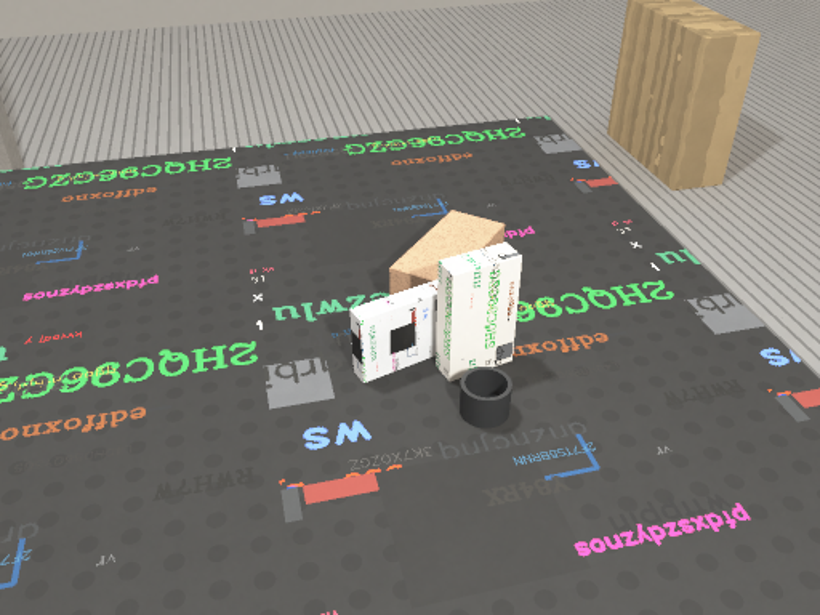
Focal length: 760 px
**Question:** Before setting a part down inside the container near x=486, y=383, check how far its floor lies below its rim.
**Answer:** approx. 2 centimeters

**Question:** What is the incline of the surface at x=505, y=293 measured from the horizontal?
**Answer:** approx. 90°

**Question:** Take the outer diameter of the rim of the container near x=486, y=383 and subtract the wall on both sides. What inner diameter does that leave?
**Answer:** approx. 3 centimeters

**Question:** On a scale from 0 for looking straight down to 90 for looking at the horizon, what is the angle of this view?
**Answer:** approx. 54°

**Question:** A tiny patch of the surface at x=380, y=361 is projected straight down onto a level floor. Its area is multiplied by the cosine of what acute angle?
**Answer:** approx. 90°

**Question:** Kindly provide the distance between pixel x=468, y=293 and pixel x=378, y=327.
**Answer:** approx. 7 centimeters

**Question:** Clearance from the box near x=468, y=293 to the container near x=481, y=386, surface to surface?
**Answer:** approx. 2 centimeters

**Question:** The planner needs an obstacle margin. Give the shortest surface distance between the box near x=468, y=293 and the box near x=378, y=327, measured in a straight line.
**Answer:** approx. 1 centimeter

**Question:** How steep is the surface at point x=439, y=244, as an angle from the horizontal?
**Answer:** approx. 0°

